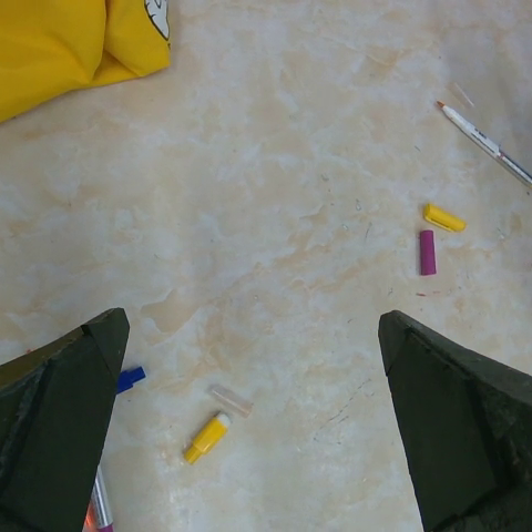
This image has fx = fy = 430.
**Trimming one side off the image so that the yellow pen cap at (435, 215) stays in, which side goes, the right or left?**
left

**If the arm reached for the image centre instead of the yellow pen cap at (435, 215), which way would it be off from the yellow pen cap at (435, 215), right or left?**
left

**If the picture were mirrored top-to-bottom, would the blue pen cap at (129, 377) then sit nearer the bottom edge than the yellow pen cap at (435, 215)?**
no

